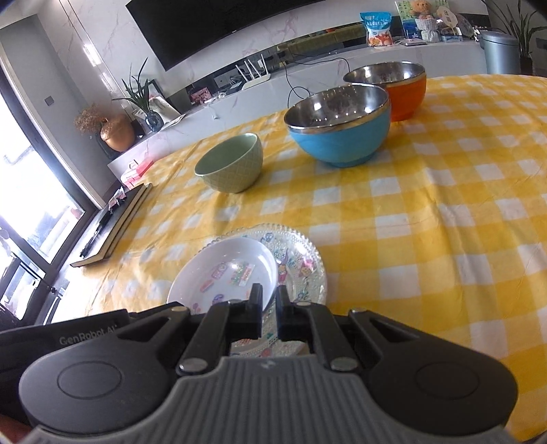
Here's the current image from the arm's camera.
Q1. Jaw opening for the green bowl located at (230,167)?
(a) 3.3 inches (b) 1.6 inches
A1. a

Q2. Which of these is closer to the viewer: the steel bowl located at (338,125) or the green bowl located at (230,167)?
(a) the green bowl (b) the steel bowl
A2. b

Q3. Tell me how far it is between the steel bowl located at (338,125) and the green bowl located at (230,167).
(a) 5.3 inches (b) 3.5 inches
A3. a

